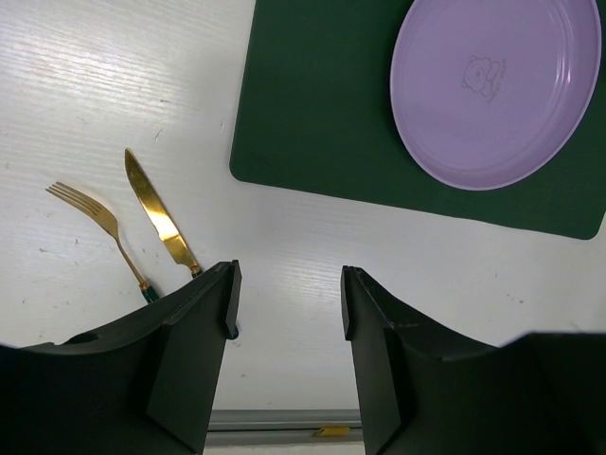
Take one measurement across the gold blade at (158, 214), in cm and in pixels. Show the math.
Real size ≈ 10.4 cm
Opposite edges: (125, 157), (187, 265)
Size in the image = √((187 - 125)² + (265 - 157)²) = 125 px
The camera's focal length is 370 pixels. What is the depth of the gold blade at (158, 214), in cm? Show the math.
Distance from the camera = focal length × real size / size in the image = 370 × 10.4 / 125 = 30.8 cm
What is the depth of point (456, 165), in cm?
35.6
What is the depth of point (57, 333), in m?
0.322
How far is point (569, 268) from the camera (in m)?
0.464
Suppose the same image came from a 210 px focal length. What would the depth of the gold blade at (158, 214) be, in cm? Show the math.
Distance from the camera = focal length × real size / size in the image = 210 × 10.4 / 125 = 17.5 cm
